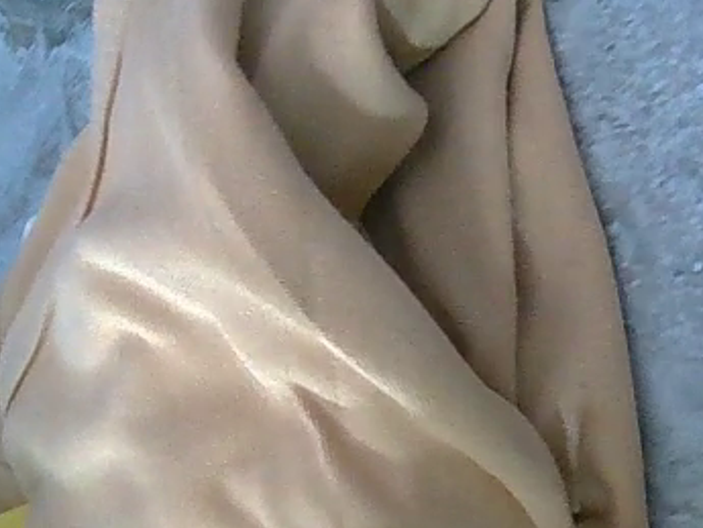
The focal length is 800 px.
the t-shirt at <312, 310> distance from viewpoint (inches) = 4
distance between pixel <86, 90> and the t-shirt at <312, 310> (inches) = 8
nearest pick (pixel <137, 235>, pixel <86, 90>) = pixel <137, 235>
dist pixel <606, 317> to pixel <221, 512> (inches) = 2
pixel <143, 219> depth from viewpoint (inches) = 4
pixel <320, 259> camera range (inches) = 4
